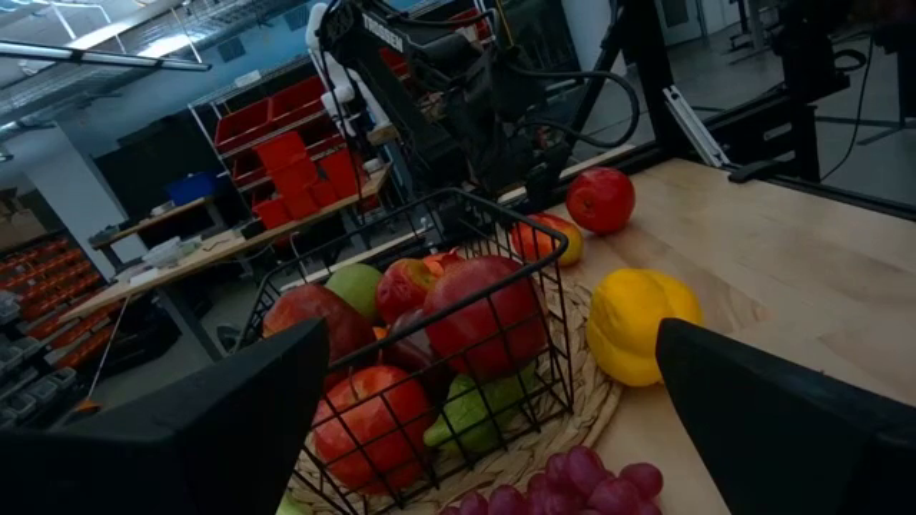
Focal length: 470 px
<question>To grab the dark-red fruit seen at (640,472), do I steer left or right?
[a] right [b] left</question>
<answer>a</answer>
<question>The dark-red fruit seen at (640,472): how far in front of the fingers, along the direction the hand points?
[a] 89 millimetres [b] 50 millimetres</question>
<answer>a</answer>
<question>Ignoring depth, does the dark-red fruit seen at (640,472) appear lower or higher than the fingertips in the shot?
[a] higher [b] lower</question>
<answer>b</answer>
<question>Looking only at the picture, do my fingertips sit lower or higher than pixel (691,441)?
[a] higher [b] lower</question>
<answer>a</answer>
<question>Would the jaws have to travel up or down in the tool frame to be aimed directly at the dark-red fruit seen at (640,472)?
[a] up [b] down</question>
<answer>b</answer>
